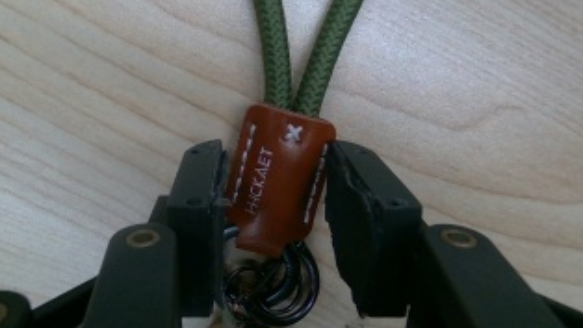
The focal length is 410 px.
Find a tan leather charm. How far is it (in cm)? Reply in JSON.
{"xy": [275, 176], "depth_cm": 8.7}
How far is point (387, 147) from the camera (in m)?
0.115
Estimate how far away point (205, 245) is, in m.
0.072
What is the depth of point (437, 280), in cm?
6.2
